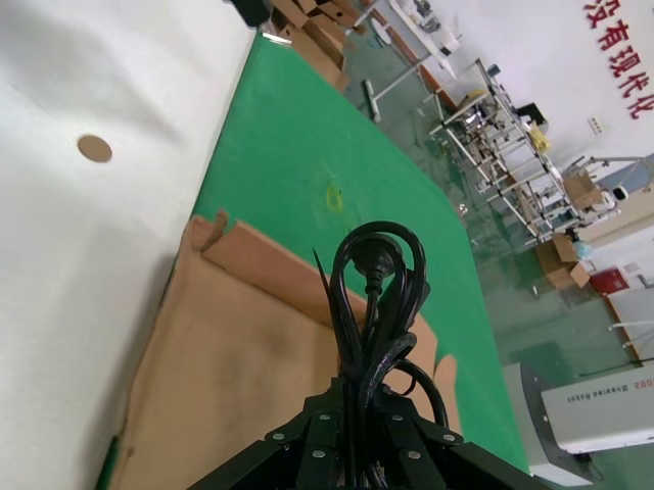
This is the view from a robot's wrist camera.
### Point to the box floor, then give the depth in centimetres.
(231, 373), 31 centimeters

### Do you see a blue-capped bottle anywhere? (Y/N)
N

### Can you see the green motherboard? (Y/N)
N

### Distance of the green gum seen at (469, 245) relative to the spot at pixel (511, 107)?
I can't tell, because I don't see any green gum.

